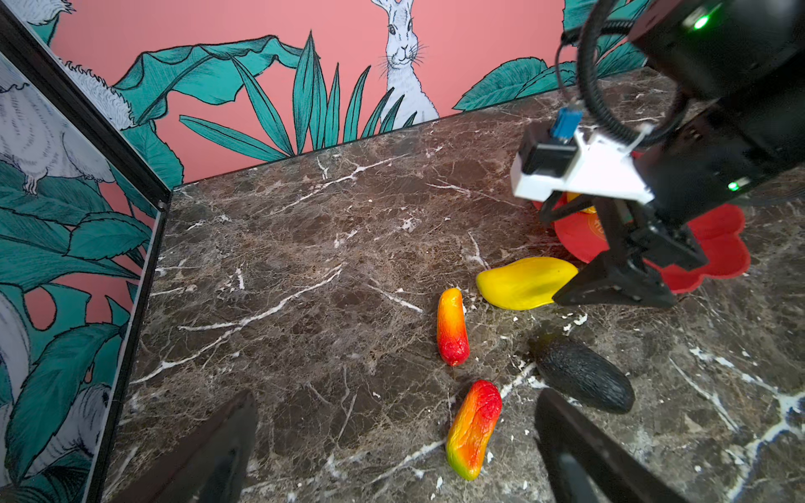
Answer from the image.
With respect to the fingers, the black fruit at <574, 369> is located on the right.
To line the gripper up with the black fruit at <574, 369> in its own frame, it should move 179 mm to the right and 141 mm down.
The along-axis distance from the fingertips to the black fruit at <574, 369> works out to 133 mm.
